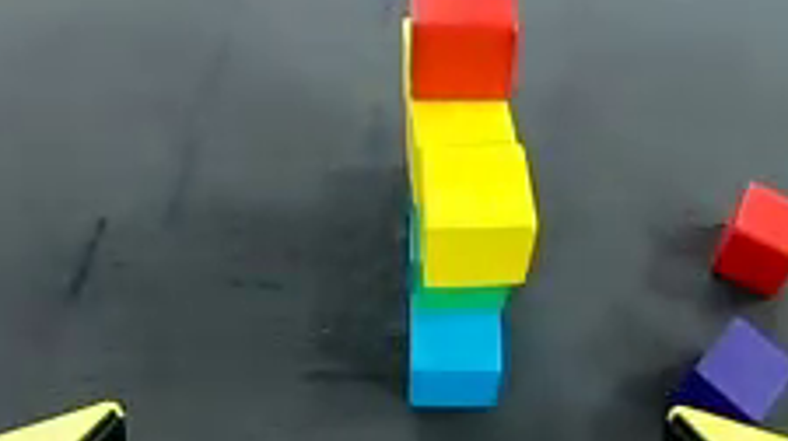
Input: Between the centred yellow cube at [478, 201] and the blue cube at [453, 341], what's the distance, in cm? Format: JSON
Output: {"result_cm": 5.8}
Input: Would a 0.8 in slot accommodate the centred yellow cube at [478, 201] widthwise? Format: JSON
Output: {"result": false}
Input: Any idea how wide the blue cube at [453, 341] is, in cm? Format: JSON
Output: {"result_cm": 3.0}
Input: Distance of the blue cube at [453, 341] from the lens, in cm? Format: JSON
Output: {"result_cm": 23.4}
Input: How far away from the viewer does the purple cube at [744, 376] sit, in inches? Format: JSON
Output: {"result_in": 8.8}
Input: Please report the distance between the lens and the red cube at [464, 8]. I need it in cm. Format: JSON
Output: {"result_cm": 21.1}
